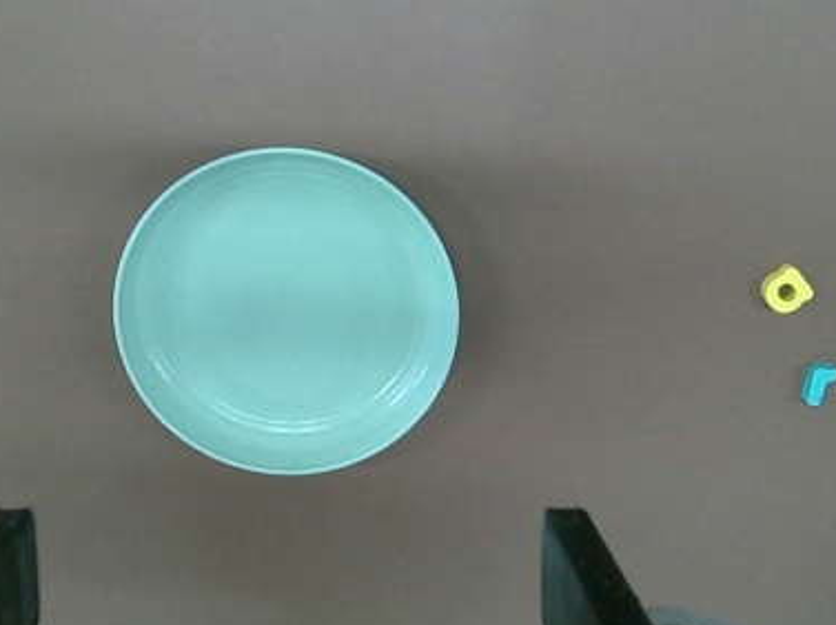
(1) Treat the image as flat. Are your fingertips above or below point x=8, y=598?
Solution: above
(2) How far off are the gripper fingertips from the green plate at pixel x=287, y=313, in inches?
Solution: roughly 13.8in
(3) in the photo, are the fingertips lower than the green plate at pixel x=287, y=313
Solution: yes
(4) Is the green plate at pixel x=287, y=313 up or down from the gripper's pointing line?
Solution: down
